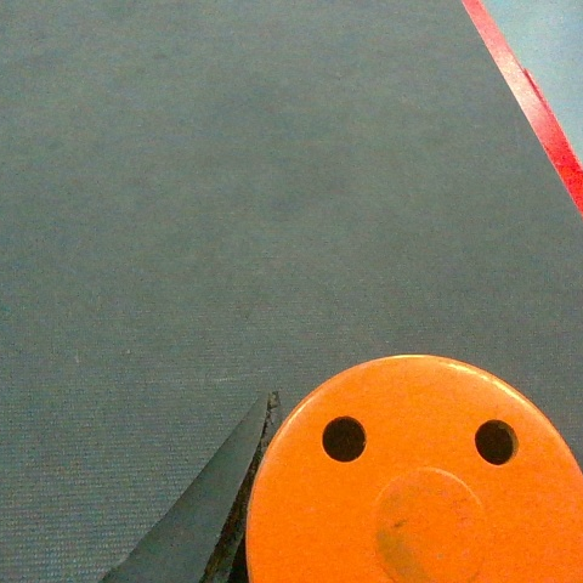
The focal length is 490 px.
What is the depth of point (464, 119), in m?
0.477
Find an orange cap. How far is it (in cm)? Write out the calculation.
Pixel: (415, 470)
Edges: (260, 469), (578, 469)
Size in the image = 578 − 260 = 318 px
True size ≈ 4.3 cm
Depth = focal length × true size / size in the image = 490 × 4.3 / 318 = 6.6 cm
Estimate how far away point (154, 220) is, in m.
0.357
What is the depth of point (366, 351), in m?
0.292
